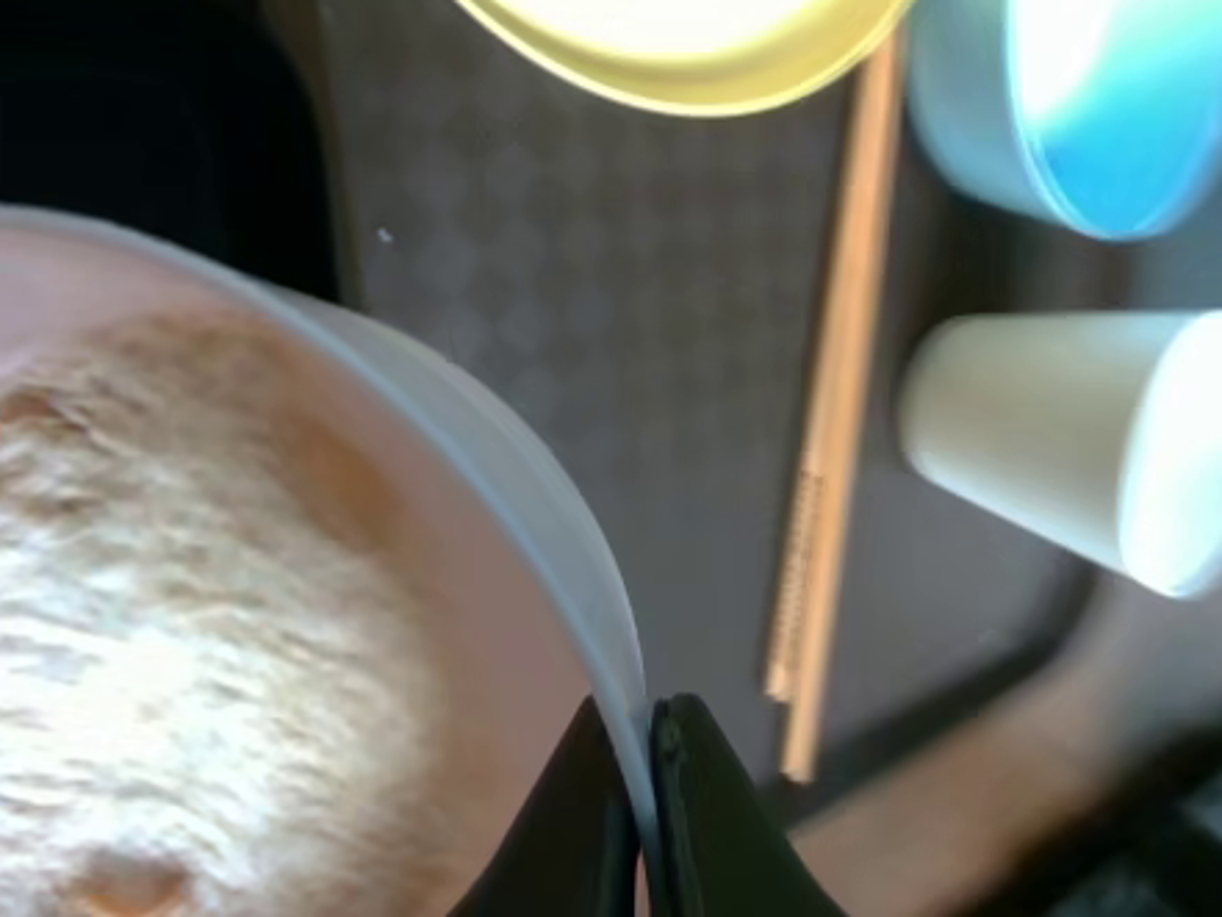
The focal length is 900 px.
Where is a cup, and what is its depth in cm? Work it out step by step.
Location: (1095, 422)
Edge pixels: (1042, 534), (1146, 313)
Size in the image = √((1146 - 1042)² + (534 - 313)²) = 244 px
Physical size ≈ 6.5 cm
Distance from the camera = focal length · physical size / size in the image = 900 · 6.5 / 244 = 24.0 cm
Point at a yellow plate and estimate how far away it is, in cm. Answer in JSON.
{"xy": [713, 29], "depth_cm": 22.2}
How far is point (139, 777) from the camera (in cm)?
13.4
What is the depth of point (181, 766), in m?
0.135
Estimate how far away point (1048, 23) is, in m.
0.290
